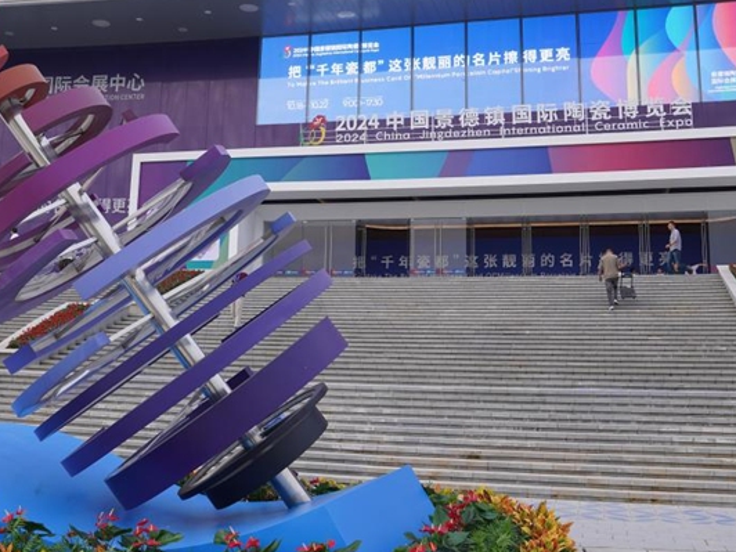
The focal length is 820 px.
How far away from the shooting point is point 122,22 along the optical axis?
32.2 metres

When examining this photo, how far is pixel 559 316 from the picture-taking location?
62.5 ft

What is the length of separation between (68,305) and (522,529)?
17.2m

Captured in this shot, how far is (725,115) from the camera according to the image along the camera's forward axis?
29043mm

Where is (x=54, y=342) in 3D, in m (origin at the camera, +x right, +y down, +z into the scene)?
(-2.45, 0.52, 6.33)

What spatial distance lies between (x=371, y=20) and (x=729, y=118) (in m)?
13.7

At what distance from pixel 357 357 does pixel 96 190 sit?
19.9 meters

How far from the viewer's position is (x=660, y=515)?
9.65m

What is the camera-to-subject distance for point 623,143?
85.9 ft

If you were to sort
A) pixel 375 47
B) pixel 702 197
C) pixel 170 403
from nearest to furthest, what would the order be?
pixel 170 403 → pixel 702 197 → pixel 375 47

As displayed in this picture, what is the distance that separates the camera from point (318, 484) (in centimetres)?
731

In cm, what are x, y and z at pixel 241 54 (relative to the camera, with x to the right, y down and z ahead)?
(-525, -917, 3368)

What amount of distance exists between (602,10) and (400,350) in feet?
65.2

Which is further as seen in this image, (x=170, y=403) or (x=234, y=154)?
(x=234, y=154)

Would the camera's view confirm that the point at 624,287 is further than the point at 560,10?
No

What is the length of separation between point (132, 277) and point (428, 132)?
2577cm

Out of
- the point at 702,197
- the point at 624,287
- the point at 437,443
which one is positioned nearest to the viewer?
the point at 437,443

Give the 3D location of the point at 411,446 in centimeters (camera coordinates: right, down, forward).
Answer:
(64, 250, 1214)

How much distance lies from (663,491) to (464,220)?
60.3ft

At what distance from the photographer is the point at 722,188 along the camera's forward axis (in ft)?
87.1

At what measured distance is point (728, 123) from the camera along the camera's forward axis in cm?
2888

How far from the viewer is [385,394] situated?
45.7 ft
